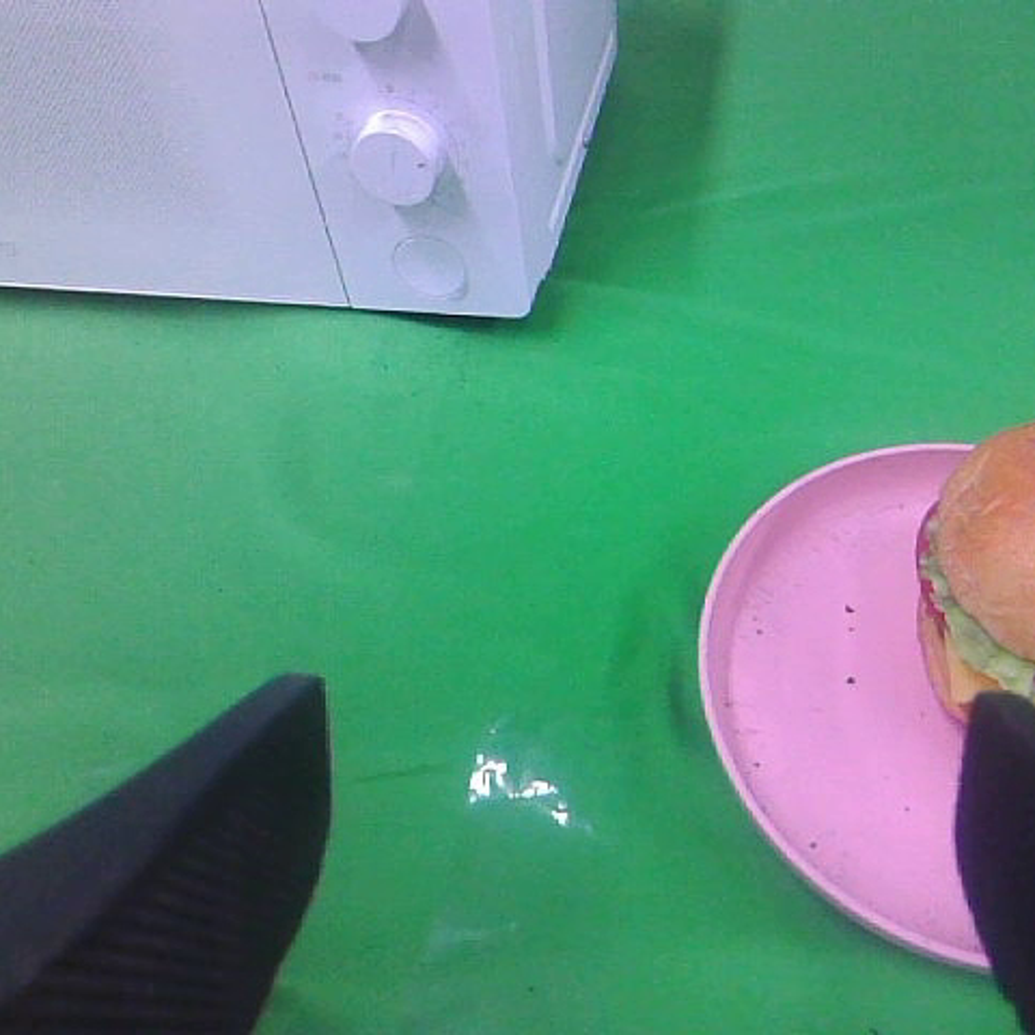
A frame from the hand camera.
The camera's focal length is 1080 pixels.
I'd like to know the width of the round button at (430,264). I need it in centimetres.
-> 3.3 centimetres
